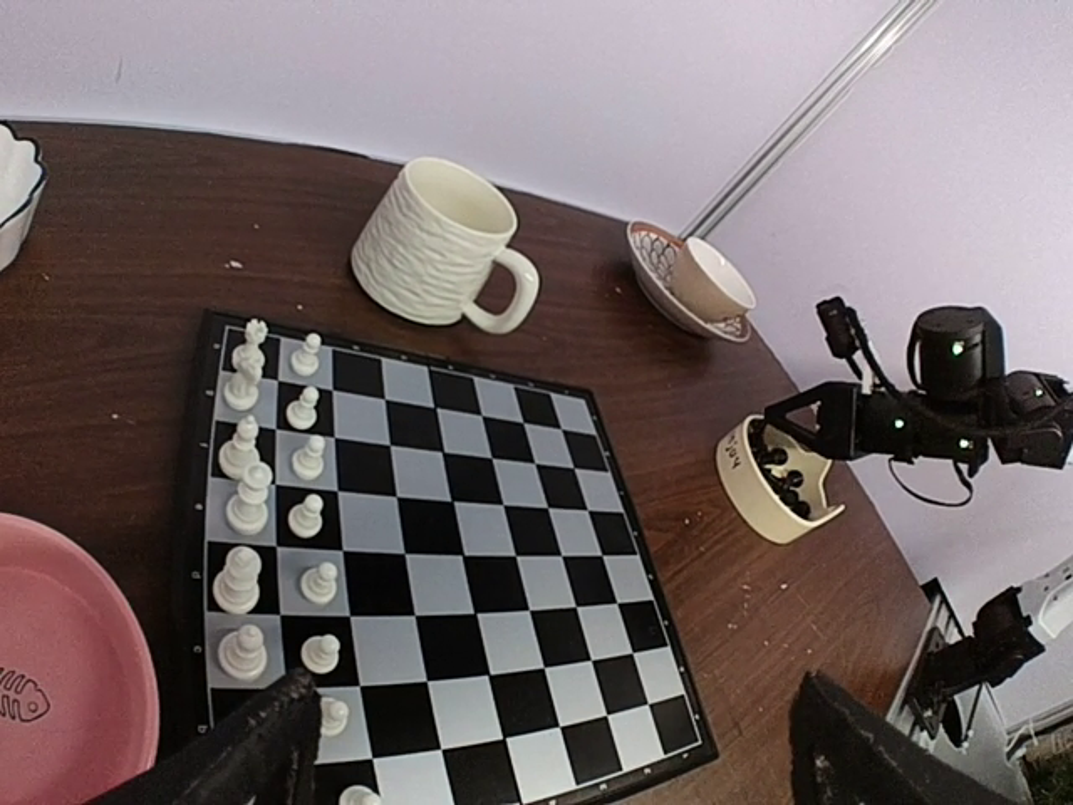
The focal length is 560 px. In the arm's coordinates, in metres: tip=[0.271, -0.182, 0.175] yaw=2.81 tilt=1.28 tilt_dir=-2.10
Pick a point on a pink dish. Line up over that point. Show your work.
Pink dish: at (79, 633)
Spot straight below the gripper: (350, 783)
Error right in the picture ~ -0.121 m
Error up in the picture ~ 0.023 m
Picture right, in the arm's axes = (cos(yaw), sin(yaw)) = (cos(2.81), sin(2.81)) = (-0.946, 0.326)
Picture up, in the arm's axes = (-sin(yaw), cos(yaw)) = (-0.326, -0.946)
Move = error right * picture right + error up * picture up = -0.121 * (-0.946, 0.326) + 0.023 * (-0.326, -0.946) = (0.107, -0.061) m
Goal = tip + move = (0.271, -0.182) + (0.107, -0.061) = (0.378, -0.243) m
Length of the move = sqrt(0.107**2 + (-0.061)**2) = 0.123 m
Lined up before moving (within 0.02 m)? 0.123 >= 0.02, so no
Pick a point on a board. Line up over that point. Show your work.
Board: at (512, 669)
Spot straight below the gripper: (350, 783)
Error right in the picture ~ 0.070 m
Error up in the picture ~ 0.070 m
Picture right, in the arm's axes = (cos(yaw), sin(yaw)) = (cos(2.81), sin(2.81)) = (-0.946, 0.326)
Picture up, in the arm's axes = (-sin(yaw), cos(yaw)) = (-0.326, -0.946)
Move = error right * picture right + error up * picture up = 0.070 * (-0.946, 0.326) + 0.070 * (-0.326, -0.946) = (-0.089, -0.043) m
Goal = tip + move = (0.271, -0.182) + (-0.089, -0.043) = (0.182, -0.225) m
Length of the move = sqrt((-0.089)**2 + (-0.043)**2) = 0.099 m
Lined up before moving (within 0.02 m)? 0.099 >= 0.02, so no
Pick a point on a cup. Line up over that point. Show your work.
Cup: at (433, 238)
Spot straight below the gripper: (350, 783)
Error right in the picture ~ -0.038 m (as if seen from straight overhead; perspective puts the point's pixel right of the landing spot)
Error up in the picture ~ 0.295 m
Picture right, in the arm's axes = (cos(yaw), sin(yaw)) = (cos(2.81), sin(2.81)) = (-0.946, 0.326)
Picture up, in the arm's axes = (-sin(yaw), cos(yaw)) = (-0.326, -0.946)
Move = error right * picture right + error up * picture up = -0.038 * (-0.946, 0.326) + 0.295 * (-0.326, -0.946) = (-0.060, -0.291) m
Goal = tip + move = (0.271, -0.182) + (-0.060, -0.291) = (0.211, -0.473) m
Length of the move = sqrt((-0.060)**2 + (-0.291)**2) = 0.297 m
Lined up before moving (within 0.02 m)? 0.297 >= 0.02, so no
